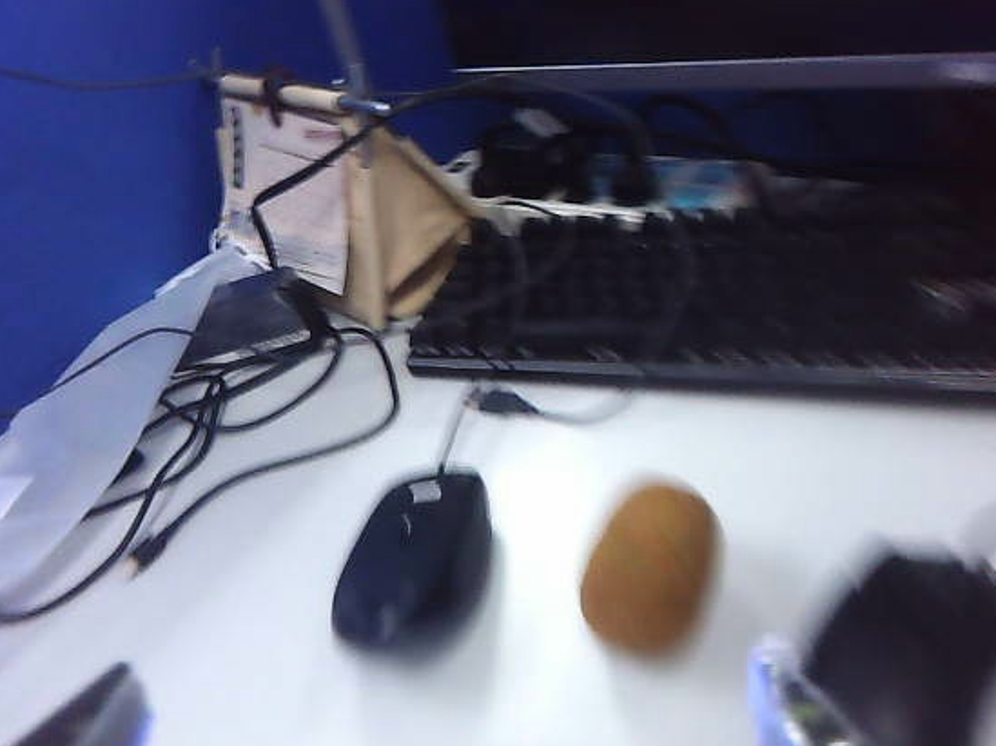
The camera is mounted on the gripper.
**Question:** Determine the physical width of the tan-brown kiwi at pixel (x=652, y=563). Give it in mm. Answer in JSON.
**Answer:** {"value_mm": 48}

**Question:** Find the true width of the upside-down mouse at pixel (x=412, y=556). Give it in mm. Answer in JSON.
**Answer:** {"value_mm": 62}

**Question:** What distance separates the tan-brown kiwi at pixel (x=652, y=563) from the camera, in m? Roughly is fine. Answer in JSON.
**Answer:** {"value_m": 0.31}

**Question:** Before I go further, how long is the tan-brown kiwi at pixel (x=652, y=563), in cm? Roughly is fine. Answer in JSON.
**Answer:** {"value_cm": 7}

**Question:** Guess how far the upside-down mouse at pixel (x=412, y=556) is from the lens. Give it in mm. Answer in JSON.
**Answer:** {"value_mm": 353}

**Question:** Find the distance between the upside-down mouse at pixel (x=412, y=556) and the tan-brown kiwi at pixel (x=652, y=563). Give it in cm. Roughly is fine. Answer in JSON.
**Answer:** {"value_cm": 11}

